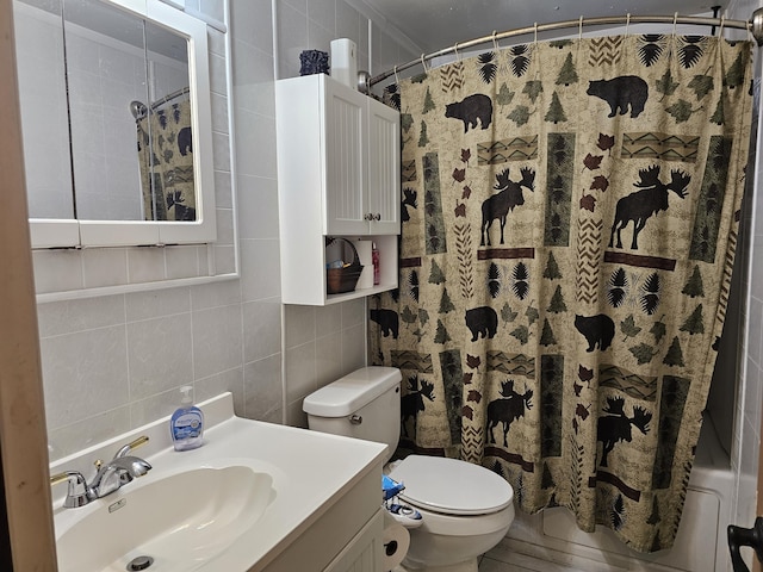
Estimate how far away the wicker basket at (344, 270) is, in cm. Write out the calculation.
Edge pixels: (344, 238), (344, 293)
Actual size ≈ 20.4 cm
Size in pixels = 293 − 238 = 55 px
Focal length ≈ 510 px
Distance from the camera = focal length × actual size / size in pixels = 510 × 20.4 / 55 = 189.2 cm
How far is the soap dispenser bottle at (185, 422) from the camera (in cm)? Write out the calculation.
Edge pixels: (186, 385), (186, 450)
Actual size ≈ 17.1 cm
Size in pixels = 450 − 385 = 65 px
Distance from the camera = focal length × actual size / size in pixels = 510 × 17.1 / 65 = 134.2 cm
